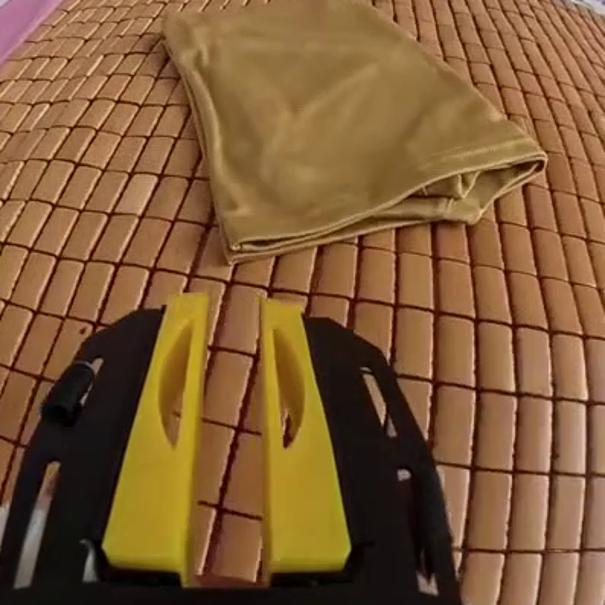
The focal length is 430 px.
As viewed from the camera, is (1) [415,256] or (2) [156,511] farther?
(1) [415,256]

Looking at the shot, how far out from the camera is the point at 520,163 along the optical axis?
310 mm

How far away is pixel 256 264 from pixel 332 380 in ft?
0.595

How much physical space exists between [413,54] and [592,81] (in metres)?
0.246

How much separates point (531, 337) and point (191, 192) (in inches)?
9.79

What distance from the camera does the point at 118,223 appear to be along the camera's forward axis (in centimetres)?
27.5

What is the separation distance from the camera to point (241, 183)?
0.296 meters

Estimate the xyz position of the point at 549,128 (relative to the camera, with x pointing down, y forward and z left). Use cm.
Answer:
(-16.1, 35.6, -24.0)

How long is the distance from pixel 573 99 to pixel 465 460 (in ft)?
1.321

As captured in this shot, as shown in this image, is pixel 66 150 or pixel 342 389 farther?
pixel 66 150

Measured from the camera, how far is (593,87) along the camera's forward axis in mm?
410

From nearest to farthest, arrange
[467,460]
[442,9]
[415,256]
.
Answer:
[467,460] < [415,256] < [442,9]

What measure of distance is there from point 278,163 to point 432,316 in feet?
0.505

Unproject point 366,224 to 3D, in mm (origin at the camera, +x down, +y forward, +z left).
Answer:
(-51, 283, -43)

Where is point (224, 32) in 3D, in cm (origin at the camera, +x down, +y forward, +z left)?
(-28.6, 39.6, 7.5)

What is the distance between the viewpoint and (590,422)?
0.233 m

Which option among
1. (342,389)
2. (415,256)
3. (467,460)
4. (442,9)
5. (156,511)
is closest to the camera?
(156,511)

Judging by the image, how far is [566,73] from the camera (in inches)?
16.31

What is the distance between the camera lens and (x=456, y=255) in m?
0.278

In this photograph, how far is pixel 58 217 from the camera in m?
0.275

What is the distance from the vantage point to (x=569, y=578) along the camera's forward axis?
19.1cm

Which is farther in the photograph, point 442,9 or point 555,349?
point 442,9

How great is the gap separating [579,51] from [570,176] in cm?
29.1
